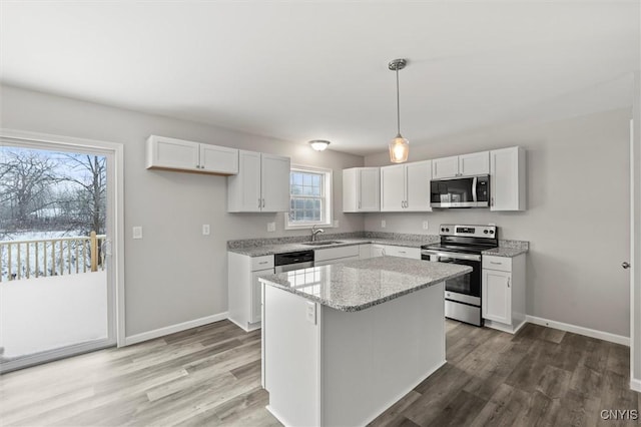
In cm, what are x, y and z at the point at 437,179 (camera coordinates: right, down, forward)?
(167, -48, 431)

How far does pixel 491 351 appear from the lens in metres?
2.97

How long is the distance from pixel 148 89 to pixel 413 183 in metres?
3.58

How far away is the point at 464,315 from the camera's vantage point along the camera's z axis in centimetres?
372

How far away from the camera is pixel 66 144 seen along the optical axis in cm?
287

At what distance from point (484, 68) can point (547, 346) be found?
109 inches

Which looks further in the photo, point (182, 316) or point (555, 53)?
point (182, 316)

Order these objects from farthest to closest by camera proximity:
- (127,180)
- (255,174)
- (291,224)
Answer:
1. (291,224)
2. (255,174)
3. (127,180)

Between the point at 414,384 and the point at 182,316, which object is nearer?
the point at 414,384

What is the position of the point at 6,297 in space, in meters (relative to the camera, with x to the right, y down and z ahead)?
(-2.78, 0.74, 2.67)

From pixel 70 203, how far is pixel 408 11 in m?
3.38

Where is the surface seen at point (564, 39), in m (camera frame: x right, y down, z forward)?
(1.55, -1.11, 1.92)

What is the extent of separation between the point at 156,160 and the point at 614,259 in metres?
4.91

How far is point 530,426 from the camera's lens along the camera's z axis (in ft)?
6.34

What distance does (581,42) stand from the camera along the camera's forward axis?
76.9 inches

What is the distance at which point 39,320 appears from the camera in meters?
2.84

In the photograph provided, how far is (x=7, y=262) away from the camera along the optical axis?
264cm

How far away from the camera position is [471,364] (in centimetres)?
271

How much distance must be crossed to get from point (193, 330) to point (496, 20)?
3.94m

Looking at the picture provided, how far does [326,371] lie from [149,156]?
110 inches

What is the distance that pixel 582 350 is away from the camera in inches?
117

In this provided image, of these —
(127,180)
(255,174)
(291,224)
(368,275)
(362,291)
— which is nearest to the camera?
(362,291)

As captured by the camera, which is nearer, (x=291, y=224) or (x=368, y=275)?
(x=368, y=275)
